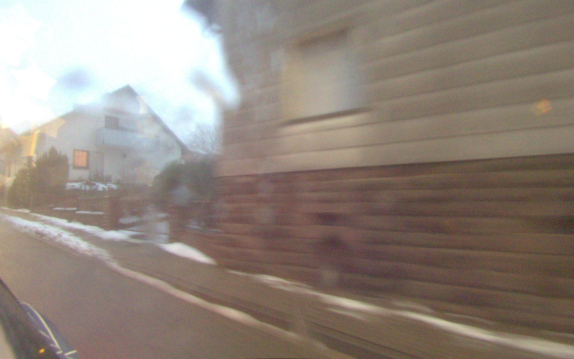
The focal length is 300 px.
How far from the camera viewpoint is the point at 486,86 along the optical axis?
325 centimetres

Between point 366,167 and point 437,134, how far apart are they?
90 centimetres

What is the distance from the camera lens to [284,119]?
4572 millimetres

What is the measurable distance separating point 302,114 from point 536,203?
3009 millimetres

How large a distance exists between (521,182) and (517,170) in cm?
14

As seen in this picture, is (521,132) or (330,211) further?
(330,211)

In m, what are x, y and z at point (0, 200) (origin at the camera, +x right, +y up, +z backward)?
(-20.73, -1.61, -21.90)

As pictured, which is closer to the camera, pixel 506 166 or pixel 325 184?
pixel 506 166

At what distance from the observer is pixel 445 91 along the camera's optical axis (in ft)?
11.4

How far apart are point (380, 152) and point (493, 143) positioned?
1189mm

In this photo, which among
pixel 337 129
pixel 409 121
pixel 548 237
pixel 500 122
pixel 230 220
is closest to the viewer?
pixel 548 237

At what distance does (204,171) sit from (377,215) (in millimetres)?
14227

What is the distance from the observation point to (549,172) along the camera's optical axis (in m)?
2.97

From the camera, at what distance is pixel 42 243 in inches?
300

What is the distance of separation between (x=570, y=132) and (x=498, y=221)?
41.3 inches

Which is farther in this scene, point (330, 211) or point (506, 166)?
point (330, 211)

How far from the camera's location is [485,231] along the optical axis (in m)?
3.20

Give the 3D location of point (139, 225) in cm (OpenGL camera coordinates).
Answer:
(-398, -127, -828)

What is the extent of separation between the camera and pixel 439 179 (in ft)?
11.4

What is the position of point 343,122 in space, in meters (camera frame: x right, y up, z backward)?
(0.84, 0.75, -4.10)

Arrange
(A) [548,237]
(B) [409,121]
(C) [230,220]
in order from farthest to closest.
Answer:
(C) [230,220] > (B) [409,121] > (A) [548,237]

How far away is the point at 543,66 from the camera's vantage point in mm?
2993

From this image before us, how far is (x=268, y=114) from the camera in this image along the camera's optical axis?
4.71m
